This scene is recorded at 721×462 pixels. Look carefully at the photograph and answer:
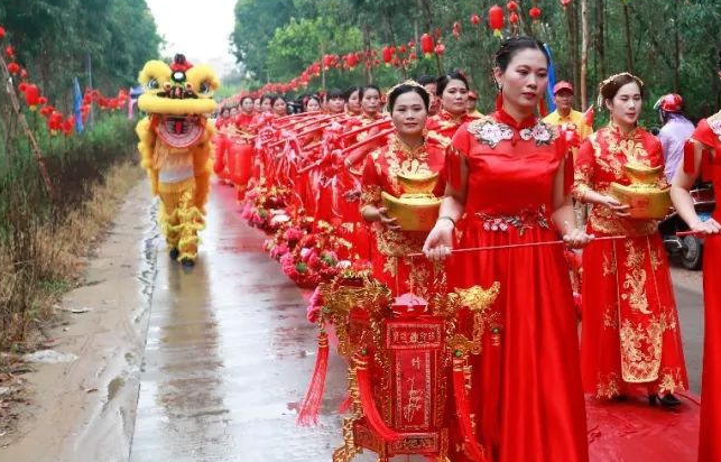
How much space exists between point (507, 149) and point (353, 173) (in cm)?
277

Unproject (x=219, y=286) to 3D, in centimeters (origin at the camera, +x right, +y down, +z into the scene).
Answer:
(-115, 45, 754)

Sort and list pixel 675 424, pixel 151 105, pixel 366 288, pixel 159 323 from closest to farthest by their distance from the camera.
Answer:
1. pixel 366 288
2. pixel 675 424
3. pixel 159 323
4. pixel 151 105

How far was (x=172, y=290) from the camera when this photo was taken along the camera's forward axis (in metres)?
7.40

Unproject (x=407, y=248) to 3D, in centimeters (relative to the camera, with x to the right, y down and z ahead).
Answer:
(21, 8, 413)

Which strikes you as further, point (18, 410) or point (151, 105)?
point (151, 105)

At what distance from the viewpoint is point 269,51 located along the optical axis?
4033 centimetres

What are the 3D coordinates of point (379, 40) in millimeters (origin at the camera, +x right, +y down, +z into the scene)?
(628, -6257, 29922)

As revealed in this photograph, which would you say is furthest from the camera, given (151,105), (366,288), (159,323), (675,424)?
(151,105)

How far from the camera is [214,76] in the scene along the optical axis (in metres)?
8.47

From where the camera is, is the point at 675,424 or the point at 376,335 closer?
the point at 376,335

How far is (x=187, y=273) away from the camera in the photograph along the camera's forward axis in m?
8.23

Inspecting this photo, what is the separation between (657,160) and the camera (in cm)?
420

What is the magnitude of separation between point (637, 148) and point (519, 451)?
193cm

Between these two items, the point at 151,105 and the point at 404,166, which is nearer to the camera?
the point at 404,166

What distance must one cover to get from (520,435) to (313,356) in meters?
2.62

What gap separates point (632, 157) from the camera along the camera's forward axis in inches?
164

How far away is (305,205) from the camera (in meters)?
7.65

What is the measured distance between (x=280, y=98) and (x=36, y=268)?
27.1 ft

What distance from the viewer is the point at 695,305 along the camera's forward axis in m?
6.22

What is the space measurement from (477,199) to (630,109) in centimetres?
158

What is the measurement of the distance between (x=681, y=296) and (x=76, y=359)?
4.12 metres

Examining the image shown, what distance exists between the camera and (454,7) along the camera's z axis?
1890 centimetres
